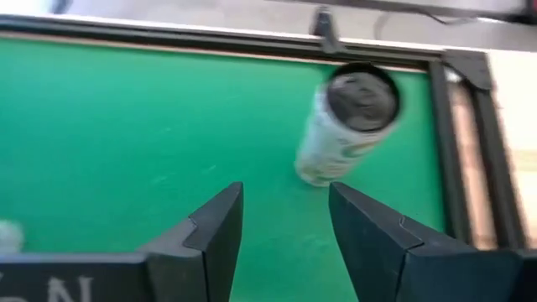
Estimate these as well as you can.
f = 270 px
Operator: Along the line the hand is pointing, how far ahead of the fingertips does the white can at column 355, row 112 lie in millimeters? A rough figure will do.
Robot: ~97mm
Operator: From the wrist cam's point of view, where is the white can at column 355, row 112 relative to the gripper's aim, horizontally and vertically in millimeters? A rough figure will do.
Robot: right by 52mm / up by 13mm
